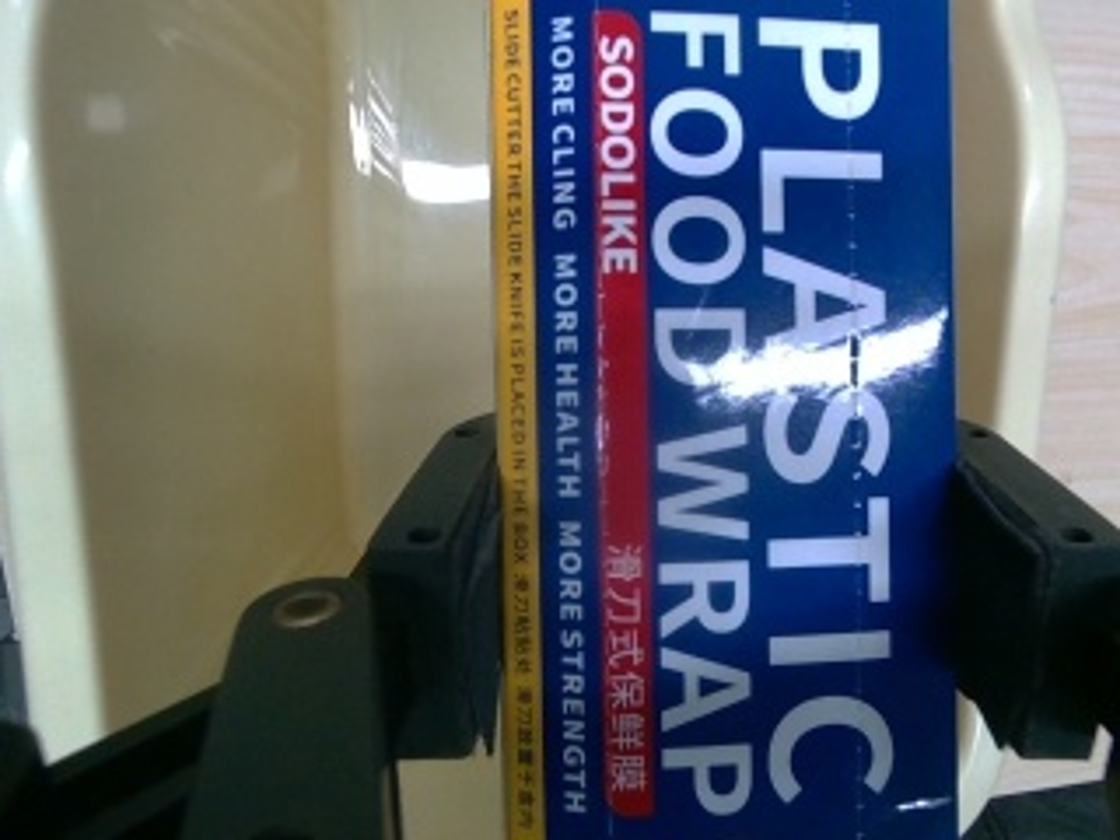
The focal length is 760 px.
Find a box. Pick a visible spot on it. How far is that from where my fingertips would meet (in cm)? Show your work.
Where the fingertips would meet: pixel (702, 470), depth ~ 11.4 cm
Box: pixel (726, 411), depth ~ 8.3 cm
Ahead = object depth - fingertip depth = 8.3 - 11.4 = -3.1 cm
Right of the fingertips ~ 0.0 cm
Down from the fingertips ~ -0.8 cm
Total distance = sqrt(ahead**2 + right**2 + down**2) = sqrt((-3.1)**2 + 0.0**2 + (-0.8)**2) = 3.2 cm
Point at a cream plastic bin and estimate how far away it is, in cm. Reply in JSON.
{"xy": [225, 148], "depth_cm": 16.8}
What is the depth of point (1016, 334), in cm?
13.5
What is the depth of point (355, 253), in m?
0.253
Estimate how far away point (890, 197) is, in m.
0.085
